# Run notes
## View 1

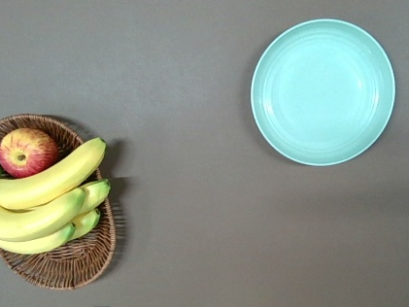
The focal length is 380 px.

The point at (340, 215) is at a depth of 0.557m.
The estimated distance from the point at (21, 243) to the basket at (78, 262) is 0.108m.
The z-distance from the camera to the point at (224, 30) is 0.554m.
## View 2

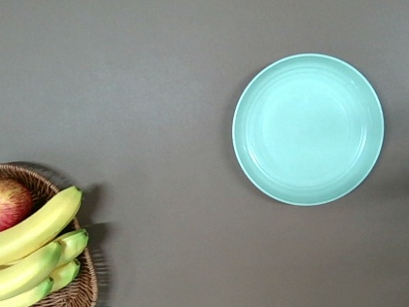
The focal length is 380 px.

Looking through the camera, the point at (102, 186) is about 0.567m away.
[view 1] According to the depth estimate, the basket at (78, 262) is 0.624m from the camera.
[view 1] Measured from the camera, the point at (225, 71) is 0.561m away.
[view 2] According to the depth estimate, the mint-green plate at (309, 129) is 0.505m from the camera.
